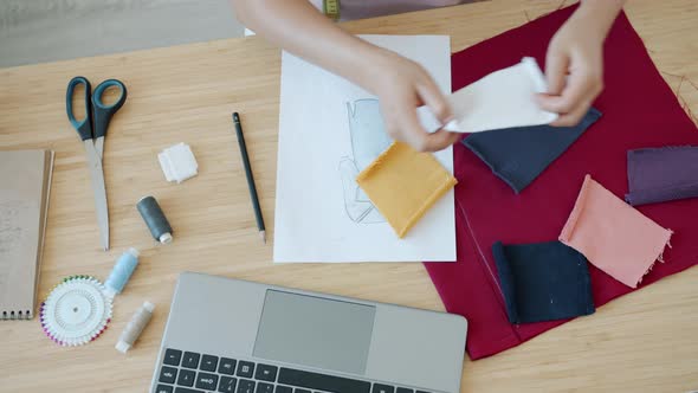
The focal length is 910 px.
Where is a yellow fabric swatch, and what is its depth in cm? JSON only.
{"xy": [405, 185], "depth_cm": 106.5}
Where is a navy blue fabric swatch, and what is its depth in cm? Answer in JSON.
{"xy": [525, 148], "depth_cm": 107.6}
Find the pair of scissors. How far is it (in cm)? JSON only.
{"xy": [96, 139], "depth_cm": 109.7}
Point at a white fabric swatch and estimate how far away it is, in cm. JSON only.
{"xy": [497, 101], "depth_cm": 95.7}
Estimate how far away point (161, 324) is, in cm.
103.3
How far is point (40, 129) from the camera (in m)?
1.11
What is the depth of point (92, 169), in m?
1.09
